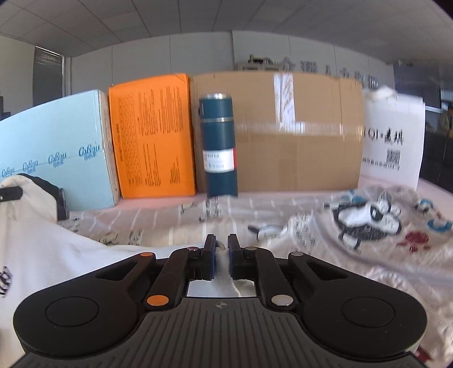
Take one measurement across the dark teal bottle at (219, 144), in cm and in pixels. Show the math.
Real size ~ 6.1 cm
Endpoints: (202, 146), (235, 144)
Size in pixels = sqrt((235 - 202)**2 + (146 - 144)**2) = 33 px
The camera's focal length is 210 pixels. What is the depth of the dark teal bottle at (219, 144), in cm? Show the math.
Distance from the camera = focal length * real size / size in pixels = 210 * 6.1 / 33 = 38.8 cm
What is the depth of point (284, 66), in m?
3.52
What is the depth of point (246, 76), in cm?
40.7
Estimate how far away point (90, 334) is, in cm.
3.8
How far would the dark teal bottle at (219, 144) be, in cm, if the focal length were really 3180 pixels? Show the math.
Distance from the camera = focal length * real size / size in pixels = 3180 * 6.1 / 33 = 587.8 cm
